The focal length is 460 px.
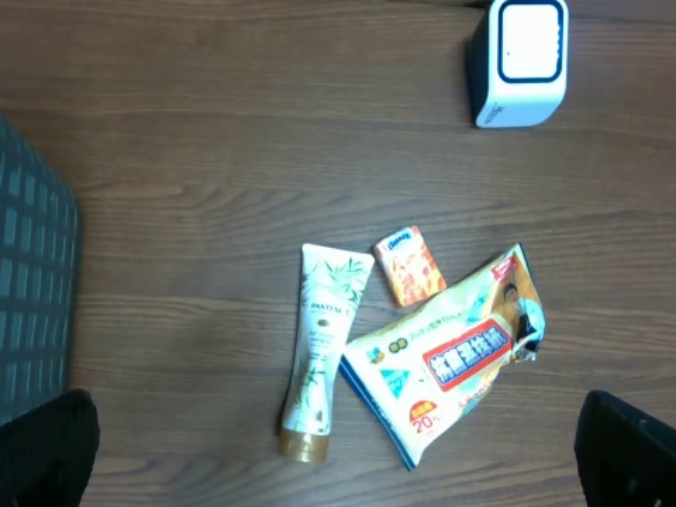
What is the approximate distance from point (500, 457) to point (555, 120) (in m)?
0.40

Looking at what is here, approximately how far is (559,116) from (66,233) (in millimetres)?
565

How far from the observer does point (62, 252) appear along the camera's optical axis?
404 millimetres

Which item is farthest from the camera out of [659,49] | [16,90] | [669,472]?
[659,49]

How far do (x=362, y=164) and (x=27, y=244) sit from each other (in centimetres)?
33.8

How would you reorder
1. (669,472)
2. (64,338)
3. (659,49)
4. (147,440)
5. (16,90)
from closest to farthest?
(669,472) < (64,338) < (147,440) < (16,90) < (659,49)

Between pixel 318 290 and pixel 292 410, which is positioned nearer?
pixel 292 410

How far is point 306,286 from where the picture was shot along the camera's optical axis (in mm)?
473

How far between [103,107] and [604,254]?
0.60 metres

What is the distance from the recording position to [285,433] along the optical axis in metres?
0.43

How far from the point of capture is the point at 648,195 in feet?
1.83

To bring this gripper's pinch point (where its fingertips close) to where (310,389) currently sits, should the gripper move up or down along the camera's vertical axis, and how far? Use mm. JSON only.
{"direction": "down", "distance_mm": 93}

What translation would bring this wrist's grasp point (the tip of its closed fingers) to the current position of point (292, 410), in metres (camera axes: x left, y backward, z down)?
(0.040, -0.335, 0.114)

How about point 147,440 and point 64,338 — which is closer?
point 64,338

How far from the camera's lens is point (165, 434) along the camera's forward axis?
0.45 metres

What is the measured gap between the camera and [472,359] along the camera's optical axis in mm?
450

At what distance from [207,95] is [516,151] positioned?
0.37 metres

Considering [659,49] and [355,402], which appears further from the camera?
[659,49]

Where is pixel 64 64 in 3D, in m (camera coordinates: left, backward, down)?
(0.313, -0.512, -0.217)

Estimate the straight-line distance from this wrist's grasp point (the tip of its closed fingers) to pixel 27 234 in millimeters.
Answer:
337

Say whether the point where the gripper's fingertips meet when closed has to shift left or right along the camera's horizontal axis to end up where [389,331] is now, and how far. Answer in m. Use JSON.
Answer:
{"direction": "right", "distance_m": 0.056}

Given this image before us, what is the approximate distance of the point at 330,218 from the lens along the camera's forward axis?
512 millimetres

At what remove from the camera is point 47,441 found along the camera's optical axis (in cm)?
7.9

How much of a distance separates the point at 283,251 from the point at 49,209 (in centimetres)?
22.3

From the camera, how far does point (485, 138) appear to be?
55.0 cm

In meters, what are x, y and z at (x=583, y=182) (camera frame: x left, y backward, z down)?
(-0.295, -0.553, -0.085)

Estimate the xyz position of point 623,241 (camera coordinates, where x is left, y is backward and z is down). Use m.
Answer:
(-0.338, -0.544, -0.014)
